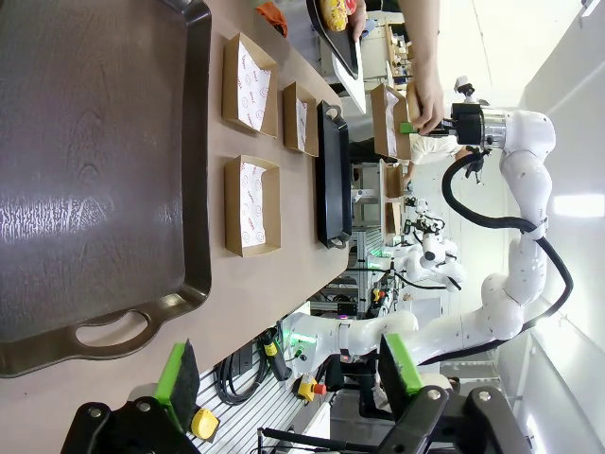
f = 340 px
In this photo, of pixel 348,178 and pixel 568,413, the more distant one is pixel 568,413.
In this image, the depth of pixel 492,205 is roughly 4.00 metres.
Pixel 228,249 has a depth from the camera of 0.49 metres.
